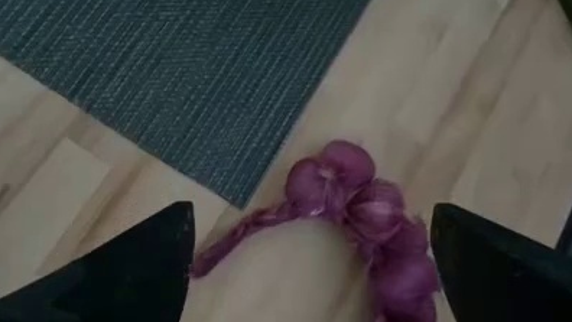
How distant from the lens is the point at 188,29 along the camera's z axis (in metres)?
0.386

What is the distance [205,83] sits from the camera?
1.278 feet

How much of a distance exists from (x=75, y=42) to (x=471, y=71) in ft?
1.251

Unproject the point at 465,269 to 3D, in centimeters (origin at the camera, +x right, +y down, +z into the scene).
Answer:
(3.6, 2.2, 9.4)

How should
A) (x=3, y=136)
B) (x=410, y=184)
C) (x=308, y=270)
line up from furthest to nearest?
1. (x=410, y=184)
2. (x=308, y=270)
3. (x=3, y=136)

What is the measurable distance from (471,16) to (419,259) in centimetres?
27.3

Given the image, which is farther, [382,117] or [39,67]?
[382,117]

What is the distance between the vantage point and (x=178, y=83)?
382mm

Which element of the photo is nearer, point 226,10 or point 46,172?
point 46,172

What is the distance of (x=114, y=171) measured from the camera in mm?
361

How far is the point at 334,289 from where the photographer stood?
422 mm

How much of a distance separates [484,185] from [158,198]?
32.9cm

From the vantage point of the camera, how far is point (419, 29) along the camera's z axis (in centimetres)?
46.8

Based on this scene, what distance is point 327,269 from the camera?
0.421m

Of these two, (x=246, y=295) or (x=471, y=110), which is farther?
(x=471, y=110)

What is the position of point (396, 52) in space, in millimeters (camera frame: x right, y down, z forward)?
(108, -106, 457)

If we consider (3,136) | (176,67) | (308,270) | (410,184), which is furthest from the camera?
(410,184)

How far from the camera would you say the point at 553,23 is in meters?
0.536

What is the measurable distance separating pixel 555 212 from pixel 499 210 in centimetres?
8.0

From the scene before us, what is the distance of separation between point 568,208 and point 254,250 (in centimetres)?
36.8

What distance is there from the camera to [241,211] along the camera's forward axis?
1.299 feet

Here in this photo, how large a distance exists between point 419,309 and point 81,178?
28.6 centimetres

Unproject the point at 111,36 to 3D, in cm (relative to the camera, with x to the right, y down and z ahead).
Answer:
(-13.8, -9.8, 36.4)
